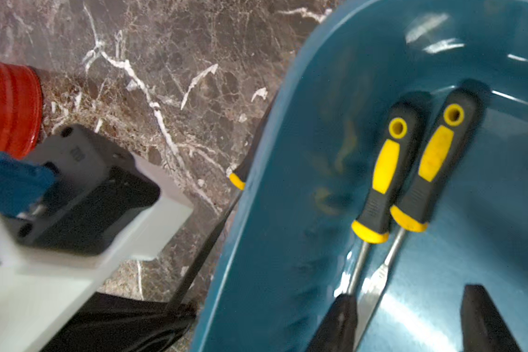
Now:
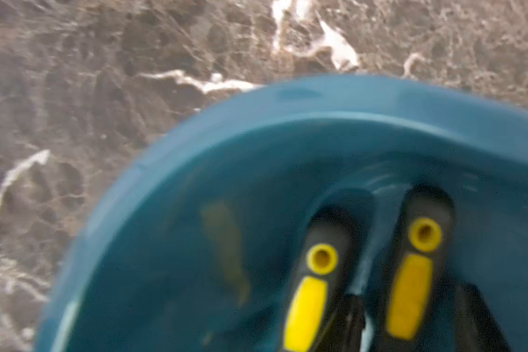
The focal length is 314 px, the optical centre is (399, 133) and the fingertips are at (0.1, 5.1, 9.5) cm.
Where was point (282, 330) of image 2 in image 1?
[372, 176]
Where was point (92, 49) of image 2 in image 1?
out of view
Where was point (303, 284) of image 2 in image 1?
[385, 144]
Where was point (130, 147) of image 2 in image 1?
[269, 61]
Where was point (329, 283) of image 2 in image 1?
[401, 146]
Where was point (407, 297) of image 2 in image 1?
[434, 154]
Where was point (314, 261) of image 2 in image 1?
[393, 129]
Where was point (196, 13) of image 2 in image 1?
out of view
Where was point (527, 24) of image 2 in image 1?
out of view
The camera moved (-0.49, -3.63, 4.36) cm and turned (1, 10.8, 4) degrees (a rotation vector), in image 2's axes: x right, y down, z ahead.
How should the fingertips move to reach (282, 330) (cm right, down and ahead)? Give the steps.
Same point in image 1: (372, 176)
Lens distortion: small
Without the rotation = (372, 176) rotated by (-1, -10.8, -4) degrees = (314, 187)
Disparity in y = 187 - 330 = -143 px
Pixels from centre = 187 - 133 = 54 px
Depth = (focal length * move down - pixels from centre * move ahead) / disparity = (314 * (-3.63) - 54 * 4.36) / (-143) = (-1139.82 - 235.44) / (-143) = -1375.26 / (-143) = 9.6 cm
Right of the camera ≈ -3.6 cm
Down from the camera ≈ 5.7 cm
From the fingertips = (right, down, depth) - fingertips = (-3.6, 5.7, 9.6) - (0.1, 5.1, 9.5) = (-3.7, 0.6, 0.1) cm
Would the fingertips close on that exact spot? maybe
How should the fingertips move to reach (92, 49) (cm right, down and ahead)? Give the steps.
Same point in image 1: out of view, so can't triangulate
Depth ≈ 13.5 cm
Right of the camera ≈ -13.3 cm
Down from the camera ≈ -3.4 cm
From the fingertips = (right, down, depth) - fingertips = (-13.3, -3.4, 13.5) - (0.1, 5.1, 9.5) = (-13.4, -8.5, 4.0) cm
Would the fingertips close on that exact spot? no
